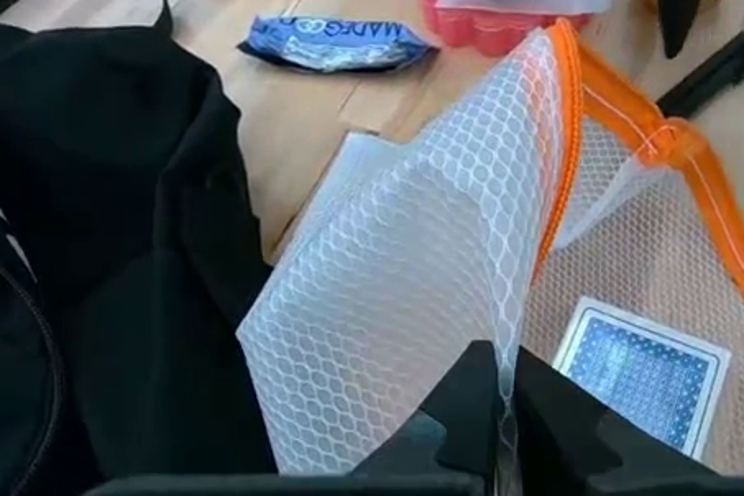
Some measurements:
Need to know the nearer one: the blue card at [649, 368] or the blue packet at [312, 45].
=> the blue card
